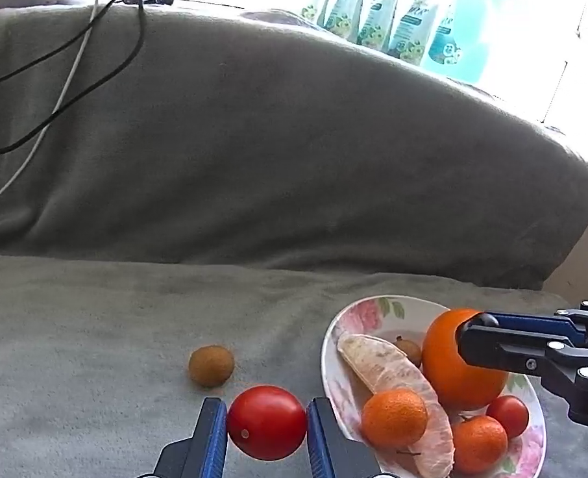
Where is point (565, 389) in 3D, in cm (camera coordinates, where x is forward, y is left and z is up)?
(11.6, -10.3, -5.0)

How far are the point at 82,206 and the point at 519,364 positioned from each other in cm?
32.3

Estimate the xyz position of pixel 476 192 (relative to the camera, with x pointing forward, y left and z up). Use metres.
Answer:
(0.388, -0.190, 0.054)

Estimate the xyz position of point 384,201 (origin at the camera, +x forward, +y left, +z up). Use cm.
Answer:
(37.1, -8.5, 3.7)

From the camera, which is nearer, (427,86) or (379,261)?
(427,86)

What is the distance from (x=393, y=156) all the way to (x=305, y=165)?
0.082 meters

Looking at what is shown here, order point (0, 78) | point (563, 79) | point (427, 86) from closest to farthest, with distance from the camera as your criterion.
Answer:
point (0, 78), point (427, 86), point (563, 79)

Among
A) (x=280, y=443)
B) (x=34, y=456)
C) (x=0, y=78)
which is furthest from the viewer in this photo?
(x=0, y=78)

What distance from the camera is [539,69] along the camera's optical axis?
1.172m

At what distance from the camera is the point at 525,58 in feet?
3.759

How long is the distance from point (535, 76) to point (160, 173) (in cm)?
144.3

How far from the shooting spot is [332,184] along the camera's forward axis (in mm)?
350

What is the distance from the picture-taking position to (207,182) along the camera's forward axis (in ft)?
1.051

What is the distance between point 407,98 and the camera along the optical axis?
1.050 ft

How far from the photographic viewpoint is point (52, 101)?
24.6 cm

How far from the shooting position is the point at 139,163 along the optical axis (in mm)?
295

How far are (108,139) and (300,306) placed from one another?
0.198 m

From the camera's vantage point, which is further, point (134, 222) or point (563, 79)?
point (563, 79)

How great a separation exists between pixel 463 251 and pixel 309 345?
0.246m

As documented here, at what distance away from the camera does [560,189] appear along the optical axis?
1.344ft

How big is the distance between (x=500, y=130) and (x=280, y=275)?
0.863ft

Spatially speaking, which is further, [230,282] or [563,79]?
[563,79]

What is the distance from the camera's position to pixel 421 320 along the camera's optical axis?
30.5cm
